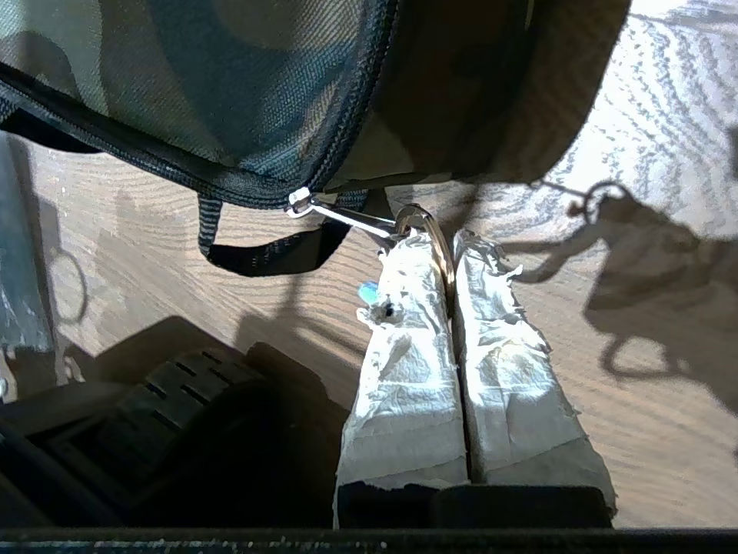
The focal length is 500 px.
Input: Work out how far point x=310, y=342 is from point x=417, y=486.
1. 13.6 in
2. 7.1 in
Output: 1
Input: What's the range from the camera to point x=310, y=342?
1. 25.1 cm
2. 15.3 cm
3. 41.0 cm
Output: 3
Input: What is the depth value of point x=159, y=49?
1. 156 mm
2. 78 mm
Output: 1
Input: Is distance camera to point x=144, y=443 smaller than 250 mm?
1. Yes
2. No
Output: 2
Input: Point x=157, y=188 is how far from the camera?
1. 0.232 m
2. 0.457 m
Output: 2
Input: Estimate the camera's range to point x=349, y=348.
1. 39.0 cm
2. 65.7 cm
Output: 1
